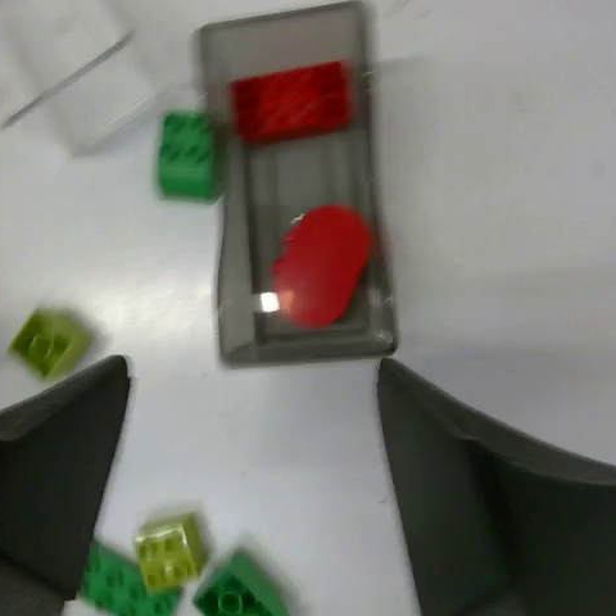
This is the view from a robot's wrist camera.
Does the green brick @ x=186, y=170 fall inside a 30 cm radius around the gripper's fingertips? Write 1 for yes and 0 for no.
1

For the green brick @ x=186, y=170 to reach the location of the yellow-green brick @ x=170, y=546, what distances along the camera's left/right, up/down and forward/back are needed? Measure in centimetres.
Left 1.0 cm / down 20.8 cm / forward 0.1 cm.

